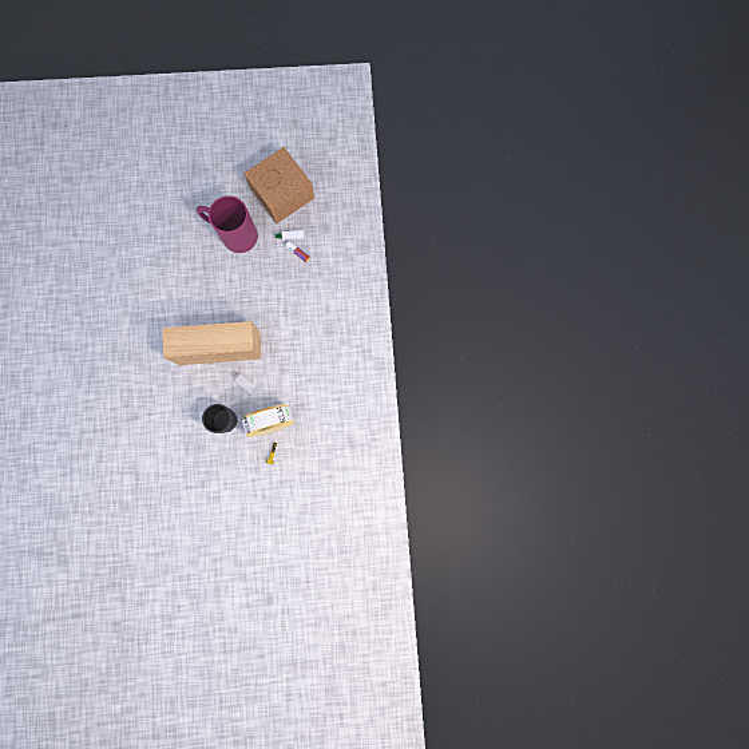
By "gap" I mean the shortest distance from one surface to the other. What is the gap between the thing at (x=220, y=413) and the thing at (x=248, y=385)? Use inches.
approx. 1.6 in

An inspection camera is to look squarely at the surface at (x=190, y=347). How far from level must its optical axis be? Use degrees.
approx. 89 degrees

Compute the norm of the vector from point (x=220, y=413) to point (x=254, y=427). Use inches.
approx. 4.4 in

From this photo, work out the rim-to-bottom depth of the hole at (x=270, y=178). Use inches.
approx. 0.2 in

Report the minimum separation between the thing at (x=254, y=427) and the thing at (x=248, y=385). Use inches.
approx. 1.7 in

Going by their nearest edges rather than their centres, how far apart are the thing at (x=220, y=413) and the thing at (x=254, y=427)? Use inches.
approx. 0.6 in

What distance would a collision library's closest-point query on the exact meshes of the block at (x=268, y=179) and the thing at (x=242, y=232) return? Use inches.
approx. 1.4 in

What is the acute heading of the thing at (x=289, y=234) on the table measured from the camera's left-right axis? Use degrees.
approx. 5 degrees

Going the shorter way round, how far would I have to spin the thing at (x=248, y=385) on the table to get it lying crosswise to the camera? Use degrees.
approx. 41 degrees

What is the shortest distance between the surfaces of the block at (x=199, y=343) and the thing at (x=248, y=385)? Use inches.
approx. 0.7 in

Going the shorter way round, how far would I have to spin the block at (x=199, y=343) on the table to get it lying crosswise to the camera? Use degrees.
approx. 5 degrees

